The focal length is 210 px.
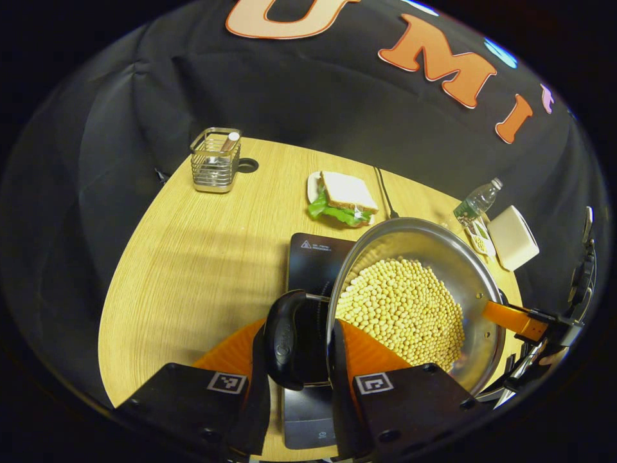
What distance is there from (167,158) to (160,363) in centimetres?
74.1

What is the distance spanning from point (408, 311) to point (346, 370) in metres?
0.15

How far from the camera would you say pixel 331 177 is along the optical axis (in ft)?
1.22

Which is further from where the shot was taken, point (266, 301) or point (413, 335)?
point (266, 301)

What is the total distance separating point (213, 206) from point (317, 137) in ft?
1.12

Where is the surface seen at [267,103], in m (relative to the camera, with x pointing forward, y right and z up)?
(0.406, -0.097, 0.358)

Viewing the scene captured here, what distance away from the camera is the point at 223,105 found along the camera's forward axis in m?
0.40

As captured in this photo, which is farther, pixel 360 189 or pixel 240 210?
pixel 360 189

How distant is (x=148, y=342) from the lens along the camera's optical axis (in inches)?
5.74

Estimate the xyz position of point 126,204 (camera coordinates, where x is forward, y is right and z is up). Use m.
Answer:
(0.538, -0.676, 0.117)

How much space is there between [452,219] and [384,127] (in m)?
0.32

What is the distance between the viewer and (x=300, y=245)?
23.1 centimetres

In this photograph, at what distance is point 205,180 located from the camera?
28.2 centimetres

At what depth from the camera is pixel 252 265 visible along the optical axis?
0.26m

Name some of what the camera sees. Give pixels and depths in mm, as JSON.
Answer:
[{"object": "light wooden table", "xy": [191, 257], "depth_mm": 233}, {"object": "round stainless-steel pot", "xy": [461, 257], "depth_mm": 215}, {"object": "black loop handle", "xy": [284, 337], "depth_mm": 101}, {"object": "white plate", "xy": [313, 186], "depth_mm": 376}, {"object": "flat black induction cooktop", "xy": [313, 260], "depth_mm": 221}]

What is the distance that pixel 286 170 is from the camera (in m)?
0.41

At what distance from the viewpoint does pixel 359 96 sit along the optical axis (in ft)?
1.19

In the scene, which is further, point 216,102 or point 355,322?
point 216,102
